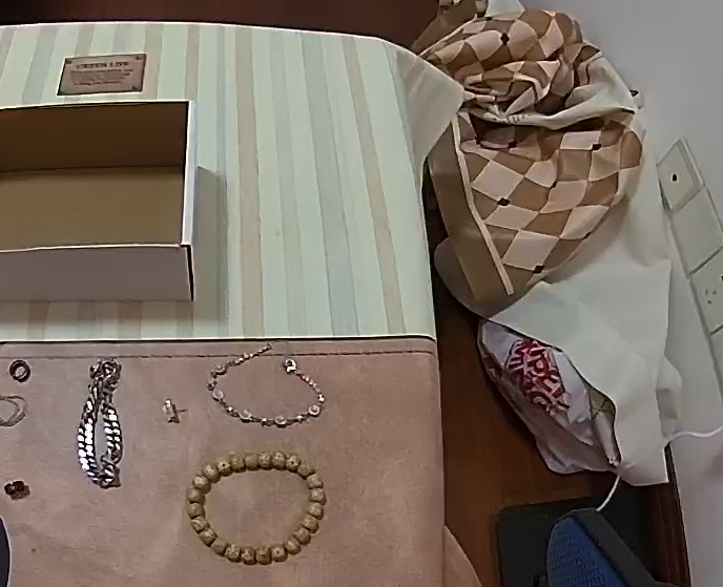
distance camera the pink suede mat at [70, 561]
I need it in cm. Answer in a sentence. In this image, the depth of the pink suede mat at [70, 561] is roughly 33.0 cm.
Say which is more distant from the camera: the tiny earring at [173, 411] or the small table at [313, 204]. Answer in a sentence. Of the tiny earring at [173, 411] and the small table at [313, 204], the one sitting further away is the small table.
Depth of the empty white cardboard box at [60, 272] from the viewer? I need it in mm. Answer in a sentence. Seen from the camera, the empty white cardboard box at [60, 272] lies at a depth of 370 mm.
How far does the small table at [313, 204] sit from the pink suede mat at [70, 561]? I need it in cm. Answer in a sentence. Measured in 3D, the distance from the pink suede mat at [70, 561] to the small table at [313, 204] is 30.1 cm.
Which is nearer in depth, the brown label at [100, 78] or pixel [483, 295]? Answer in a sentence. Looking at the brown label at [100, 78] and pixel [483, 295], what sits nearer the lens is the brown label at [100, 78].
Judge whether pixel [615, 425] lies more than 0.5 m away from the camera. yes
